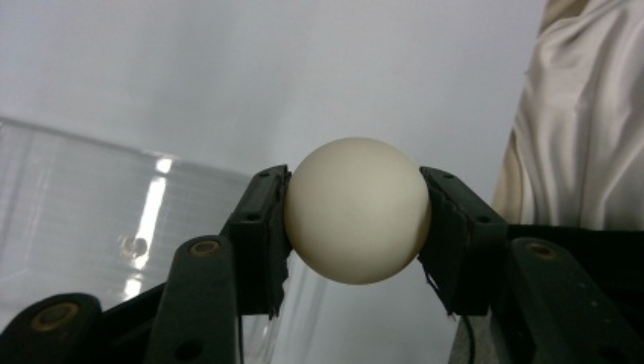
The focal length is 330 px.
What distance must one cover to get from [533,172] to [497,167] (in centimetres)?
8.3

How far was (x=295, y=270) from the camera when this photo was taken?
286 millimetres

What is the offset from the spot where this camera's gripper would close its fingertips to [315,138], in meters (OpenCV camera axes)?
(-0.016, -0.045, 0.170)

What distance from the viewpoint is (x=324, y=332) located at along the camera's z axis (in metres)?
0.290

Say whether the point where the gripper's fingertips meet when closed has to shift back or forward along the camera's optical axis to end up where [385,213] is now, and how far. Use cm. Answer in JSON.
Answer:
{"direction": "back", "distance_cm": 4.2}

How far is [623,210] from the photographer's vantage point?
310 millimetres

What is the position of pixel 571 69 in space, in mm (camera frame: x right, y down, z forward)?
(247, -113, 324)

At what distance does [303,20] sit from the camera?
0.917 feet

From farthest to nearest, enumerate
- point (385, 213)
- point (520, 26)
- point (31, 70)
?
point (520, 26), point (31, 70), point (385, 213)

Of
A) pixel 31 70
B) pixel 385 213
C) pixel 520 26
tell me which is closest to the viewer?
pixel 385 213

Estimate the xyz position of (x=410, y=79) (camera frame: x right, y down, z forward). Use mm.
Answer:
(78, -90, 289)

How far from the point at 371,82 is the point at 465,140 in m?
0.099

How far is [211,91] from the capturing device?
27.5cm

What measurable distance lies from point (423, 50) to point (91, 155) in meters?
0.293

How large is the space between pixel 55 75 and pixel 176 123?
10.2 centimetres

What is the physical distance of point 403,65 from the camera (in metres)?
0.288

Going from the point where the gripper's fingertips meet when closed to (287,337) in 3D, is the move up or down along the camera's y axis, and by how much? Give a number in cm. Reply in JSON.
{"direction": "down", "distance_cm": 12.8}

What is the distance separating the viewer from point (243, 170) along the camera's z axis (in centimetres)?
27.9

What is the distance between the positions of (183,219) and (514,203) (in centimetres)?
33.7

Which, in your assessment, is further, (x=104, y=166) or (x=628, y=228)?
(x=628, y=228)

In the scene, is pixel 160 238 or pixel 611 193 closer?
pixel 160 238

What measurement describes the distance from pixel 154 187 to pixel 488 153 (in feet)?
0.959

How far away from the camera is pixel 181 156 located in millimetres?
274

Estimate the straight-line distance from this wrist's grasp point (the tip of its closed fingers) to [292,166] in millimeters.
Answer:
174

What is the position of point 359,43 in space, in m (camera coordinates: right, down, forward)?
(0.032, -0.120, 0.284)

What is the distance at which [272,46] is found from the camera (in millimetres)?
278

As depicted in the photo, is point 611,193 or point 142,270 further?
point 611,193
